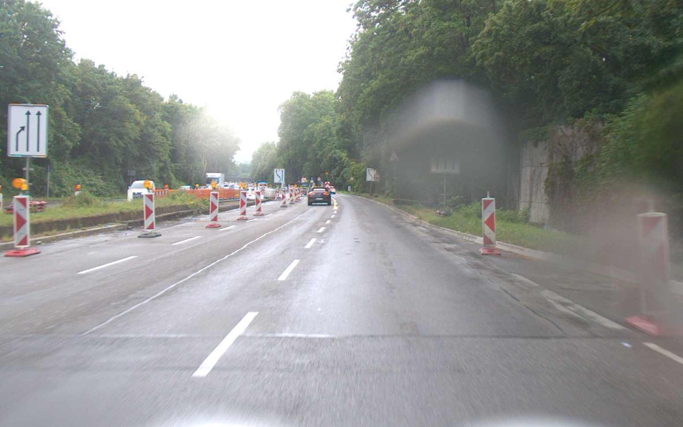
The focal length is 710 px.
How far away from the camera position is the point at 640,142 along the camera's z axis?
21867mm

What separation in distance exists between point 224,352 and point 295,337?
86cm

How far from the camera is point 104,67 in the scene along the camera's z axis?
80.9 m

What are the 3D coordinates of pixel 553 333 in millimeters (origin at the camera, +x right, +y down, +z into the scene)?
(2295, 1244, 7629)

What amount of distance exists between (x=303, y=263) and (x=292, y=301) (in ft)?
14.6

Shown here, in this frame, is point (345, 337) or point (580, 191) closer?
point (345, 337)

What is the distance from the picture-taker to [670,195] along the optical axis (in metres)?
19.7

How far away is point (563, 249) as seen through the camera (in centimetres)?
1486

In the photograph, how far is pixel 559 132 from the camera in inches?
1052

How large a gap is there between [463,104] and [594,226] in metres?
15.6

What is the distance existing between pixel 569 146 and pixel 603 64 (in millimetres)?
3640

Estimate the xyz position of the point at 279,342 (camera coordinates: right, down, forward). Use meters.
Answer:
(-0.62, 1.23, 7.20)

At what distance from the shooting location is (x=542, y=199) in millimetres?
30621

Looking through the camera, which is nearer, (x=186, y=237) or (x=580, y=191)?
(x=186, y=237)

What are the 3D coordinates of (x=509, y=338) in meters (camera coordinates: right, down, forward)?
(1.75, 1.24, 7.38)

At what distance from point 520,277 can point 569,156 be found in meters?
15.3

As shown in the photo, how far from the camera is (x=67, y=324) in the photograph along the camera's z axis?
8.21 meters

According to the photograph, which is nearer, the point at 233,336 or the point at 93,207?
the point at 233,336

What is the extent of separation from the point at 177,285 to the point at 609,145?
1822 cm

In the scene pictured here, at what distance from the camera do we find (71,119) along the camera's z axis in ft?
246

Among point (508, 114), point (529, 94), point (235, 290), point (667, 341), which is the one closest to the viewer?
point (667, 341)

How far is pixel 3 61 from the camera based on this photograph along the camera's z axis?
5402cm

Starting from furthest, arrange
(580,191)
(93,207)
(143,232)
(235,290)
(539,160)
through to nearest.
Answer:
(539,160)
(93,207)
(580,191)
(143,232)
(235,290)
